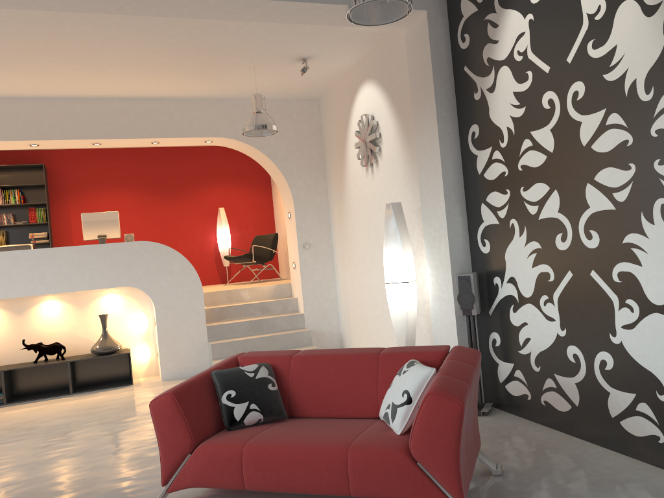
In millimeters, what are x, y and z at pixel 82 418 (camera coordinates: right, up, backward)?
(-2425, -1645, -5578)

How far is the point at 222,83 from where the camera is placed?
6.83m

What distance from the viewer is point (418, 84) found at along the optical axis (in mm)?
4981

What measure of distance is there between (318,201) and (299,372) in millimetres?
4419

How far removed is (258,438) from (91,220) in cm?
524

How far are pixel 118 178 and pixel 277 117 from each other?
3.64 meters

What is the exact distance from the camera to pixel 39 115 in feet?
22.1

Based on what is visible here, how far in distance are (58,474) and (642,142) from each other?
4.32 metres

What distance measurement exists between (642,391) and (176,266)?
542 centimetres

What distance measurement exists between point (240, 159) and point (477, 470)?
26.7ft

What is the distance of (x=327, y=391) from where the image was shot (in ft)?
11.7

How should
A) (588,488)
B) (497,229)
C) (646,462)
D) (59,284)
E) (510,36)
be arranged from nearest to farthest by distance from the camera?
1. (588,488)
2. (646,462)
3. (510,36)
4. (497,229)
5. (59,284)

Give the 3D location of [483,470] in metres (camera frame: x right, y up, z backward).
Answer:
(0.90, -1.32, -3.43)

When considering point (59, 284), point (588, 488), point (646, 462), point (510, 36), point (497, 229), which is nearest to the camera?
point (588, 488)

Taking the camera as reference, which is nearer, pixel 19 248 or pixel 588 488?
pixel 588 488

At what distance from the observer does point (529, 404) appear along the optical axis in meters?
4.26

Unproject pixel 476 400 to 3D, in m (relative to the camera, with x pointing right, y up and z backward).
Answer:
(0.86, -0.90, -3.43)

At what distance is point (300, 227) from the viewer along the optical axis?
7764 millimetres

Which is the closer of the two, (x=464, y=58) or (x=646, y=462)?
(x=646, y=462)

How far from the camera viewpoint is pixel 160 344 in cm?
709

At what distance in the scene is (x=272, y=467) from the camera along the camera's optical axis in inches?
118

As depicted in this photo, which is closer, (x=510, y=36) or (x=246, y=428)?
(x=246, y=428)

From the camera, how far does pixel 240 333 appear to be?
743 centimetres
